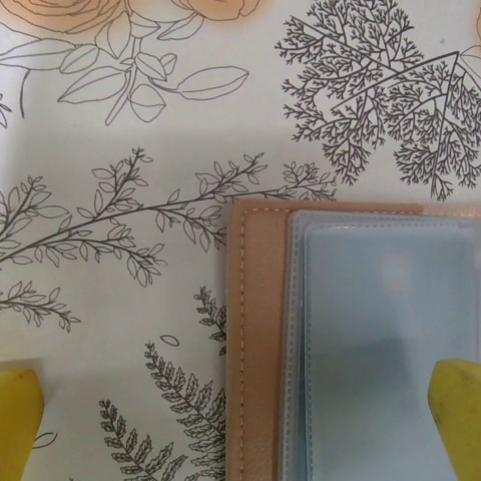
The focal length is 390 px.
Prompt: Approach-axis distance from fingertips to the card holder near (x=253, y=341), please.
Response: 1.6 cm

